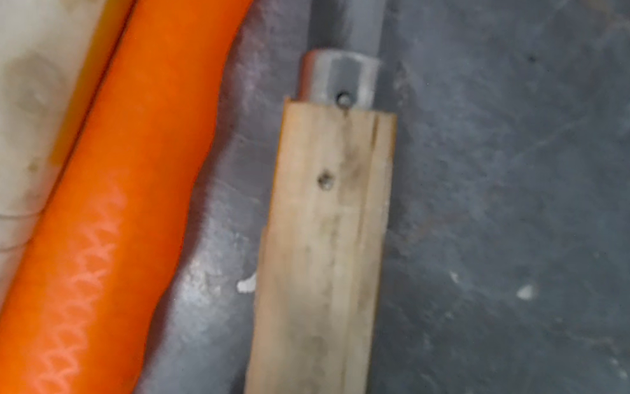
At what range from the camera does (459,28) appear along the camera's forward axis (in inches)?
3.35

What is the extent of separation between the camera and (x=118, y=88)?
76 mm

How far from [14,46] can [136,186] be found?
29 mm

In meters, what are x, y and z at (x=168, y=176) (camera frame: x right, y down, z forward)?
(-0.028, -0.004, 0.080)

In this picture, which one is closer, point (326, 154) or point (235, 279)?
point (326, 154)

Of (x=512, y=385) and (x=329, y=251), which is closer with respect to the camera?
(x=329, y=251)

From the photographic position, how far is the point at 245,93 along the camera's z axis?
9.0 cm

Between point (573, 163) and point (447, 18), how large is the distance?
37 mm

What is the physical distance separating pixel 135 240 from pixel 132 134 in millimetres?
19

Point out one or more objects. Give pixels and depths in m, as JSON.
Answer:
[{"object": "pale wooden handle", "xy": [322, 237], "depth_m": 0.074}]

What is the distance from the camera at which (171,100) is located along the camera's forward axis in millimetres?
77

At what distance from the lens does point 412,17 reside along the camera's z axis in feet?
0.280

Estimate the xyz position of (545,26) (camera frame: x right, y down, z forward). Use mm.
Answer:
(45, -31, 84)

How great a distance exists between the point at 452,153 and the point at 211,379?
0.071 meters

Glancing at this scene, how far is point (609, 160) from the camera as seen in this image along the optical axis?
0.286ft

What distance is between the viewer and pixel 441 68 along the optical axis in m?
0.086

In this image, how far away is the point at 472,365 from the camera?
9.5 cm
